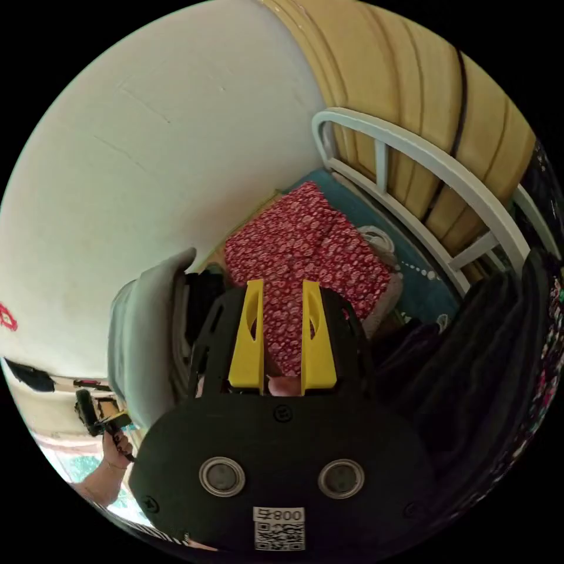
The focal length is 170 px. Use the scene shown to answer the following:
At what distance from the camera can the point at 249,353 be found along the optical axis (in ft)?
0.227

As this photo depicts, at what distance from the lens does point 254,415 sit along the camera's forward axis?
0.144ft

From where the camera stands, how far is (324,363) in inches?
2.62

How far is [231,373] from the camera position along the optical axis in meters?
0.061

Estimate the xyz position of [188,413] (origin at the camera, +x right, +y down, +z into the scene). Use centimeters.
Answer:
(-3.3, 4.3, 4.1)

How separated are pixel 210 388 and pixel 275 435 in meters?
0.032

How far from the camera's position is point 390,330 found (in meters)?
0.376

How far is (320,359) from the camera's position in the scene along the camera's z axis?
68 millimetres

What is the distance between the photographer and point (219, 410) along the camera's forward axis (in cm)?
4.4

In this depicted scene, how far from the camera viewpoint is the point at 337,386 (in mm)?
59

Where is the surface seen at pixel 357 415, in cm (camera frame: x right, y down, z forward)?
(2.4, 4.3, 4.3)

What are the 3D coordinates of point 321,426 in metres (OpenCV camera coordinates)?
(0.012, 0.043, 0.041)

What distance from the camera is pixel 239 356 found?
6.8cm
